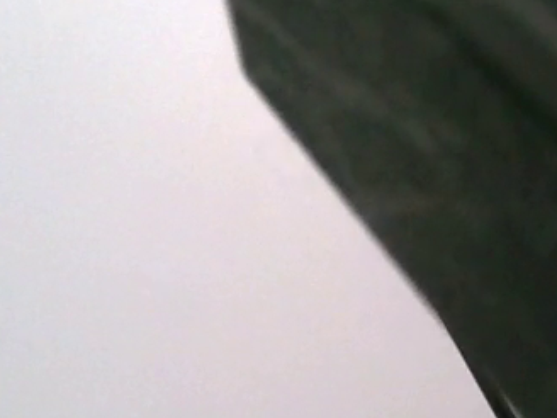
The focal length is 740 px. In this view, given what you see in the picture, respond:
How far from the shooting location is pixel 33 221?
0.442m

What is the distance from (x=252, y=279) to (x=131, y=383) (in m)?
0.104

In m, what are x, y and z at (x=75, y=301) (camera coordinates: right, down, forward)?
(-0.112, 0.053, 0.448)

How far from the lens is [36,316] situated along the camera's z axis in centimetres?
45.9

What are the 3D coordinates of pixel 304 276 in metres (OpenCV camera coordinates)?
(0.015, 0.036, 0.402)

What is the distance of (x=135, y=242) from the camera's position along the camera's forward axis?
426mm

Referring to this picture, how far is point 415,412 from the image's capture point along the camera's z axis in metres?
0.404

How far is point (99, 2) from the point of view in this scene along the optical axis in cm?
39.7

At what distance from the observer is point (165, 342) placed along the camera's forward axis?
438 millimetres

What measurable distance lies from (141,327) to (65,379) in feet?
0.212

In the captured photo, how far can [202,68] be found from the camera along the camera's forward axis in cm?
38.9

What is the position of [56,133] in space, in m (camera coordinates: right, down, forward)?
(-0.114, -0.039, 0.423)

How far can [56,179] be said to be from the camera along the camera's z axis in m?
0.430

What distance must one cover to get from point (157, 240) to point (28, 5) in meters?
0.135

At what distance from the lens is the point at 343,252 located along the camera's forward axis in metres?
0.392

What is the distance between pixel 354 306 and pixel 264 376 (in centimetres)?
7.0
